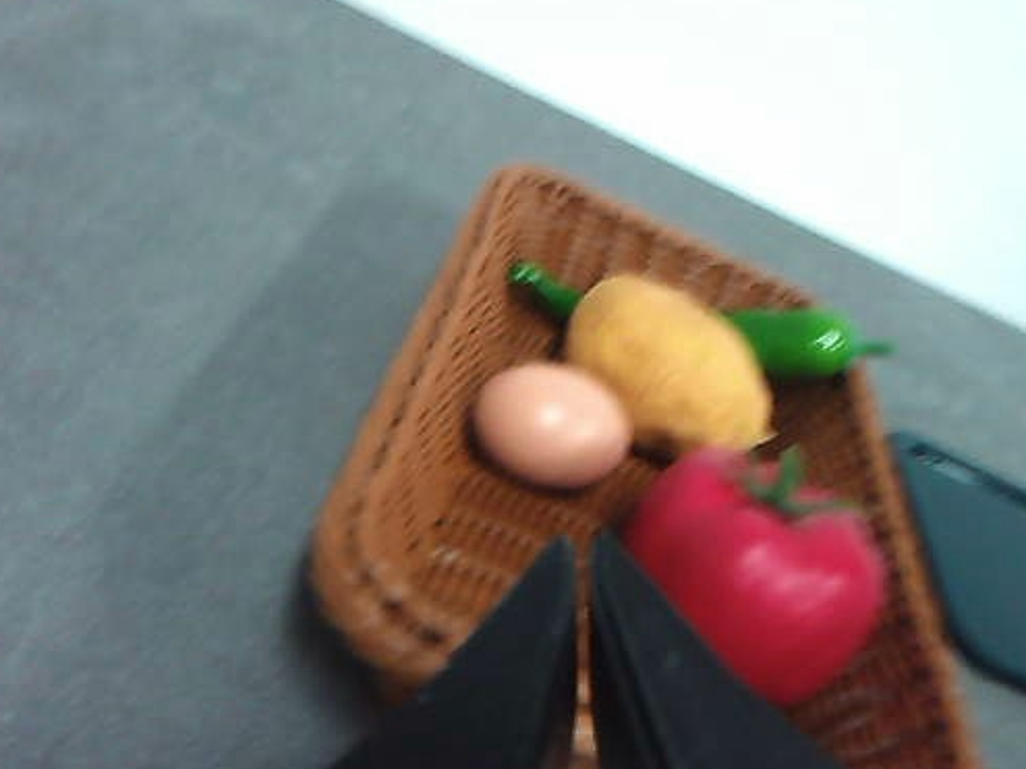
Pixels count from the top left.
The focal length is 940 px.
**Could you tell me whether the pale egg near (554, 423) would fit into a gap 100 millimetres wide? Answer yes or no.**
Yes.

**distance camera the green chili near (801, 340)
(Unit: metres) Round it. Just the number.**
0.42

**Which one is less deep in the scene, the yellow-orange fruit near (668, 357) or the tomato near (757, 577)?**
tomato

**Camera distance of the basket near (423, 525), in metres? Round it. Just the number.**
0.30

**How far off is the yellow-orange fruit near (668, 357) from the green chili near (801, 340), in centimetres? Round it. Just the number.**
9

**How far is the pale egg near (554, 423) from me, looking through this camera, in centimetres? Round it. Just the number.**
33

